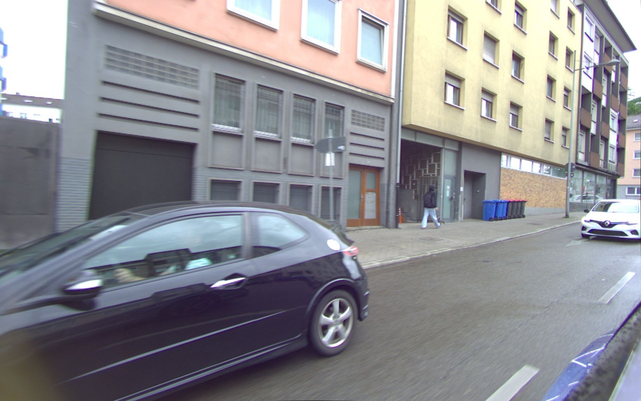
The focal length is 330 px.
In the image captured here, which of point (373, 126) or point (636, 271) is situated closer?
point (636, 271)

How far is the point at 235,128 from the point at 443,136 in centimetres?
1042

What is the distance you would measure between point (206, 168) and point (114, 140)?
85.0 inches

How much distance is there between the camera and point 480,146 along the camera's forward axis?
17.4 metres

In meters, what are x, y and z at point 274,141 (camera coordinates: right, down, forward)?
(-1.27, -1.60, 10.02)

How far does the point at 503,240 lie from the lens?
1131cm

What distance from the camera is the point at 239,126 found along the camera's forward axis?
9.54m

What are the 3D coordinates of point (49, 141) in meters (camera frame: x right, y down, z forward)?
(-5.49, -1.08, 6.81)

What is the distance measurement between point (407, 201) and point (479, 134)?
470 centimetres

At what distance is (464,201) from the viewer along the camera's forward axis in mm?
16508

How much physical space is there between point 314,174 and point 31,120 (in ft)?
23.3

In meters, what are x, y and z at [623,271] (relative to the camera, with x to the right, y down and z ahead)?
(6.25, 1.46, 6.75)

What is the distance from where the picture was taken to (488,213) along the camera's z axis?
1743 cm

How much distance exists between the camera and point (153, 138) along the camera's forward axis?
324 inches

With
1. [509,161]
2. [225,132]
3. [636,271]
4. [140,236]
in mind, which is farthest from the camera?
[509,161]

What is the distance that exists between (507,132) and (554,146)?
683 cm

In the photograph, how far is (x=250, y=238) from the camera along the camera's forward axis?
409 centimetres

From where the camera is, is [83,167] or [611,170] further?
[611,170]

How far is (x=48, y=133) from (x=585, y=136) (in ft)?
113

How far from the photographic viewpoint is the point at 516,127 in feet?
61.3

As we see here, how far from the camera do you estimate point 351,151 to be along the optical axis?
1189 cm

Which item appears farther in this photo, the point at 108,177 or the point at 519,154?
the point at 519,154

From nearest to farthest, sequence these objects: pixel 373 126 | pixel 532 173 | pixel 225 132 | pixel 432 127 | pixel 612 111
pixel 225 132 → pixel 373 126 → pixel 432 127 → pixel 532 173 → pixel 612 111
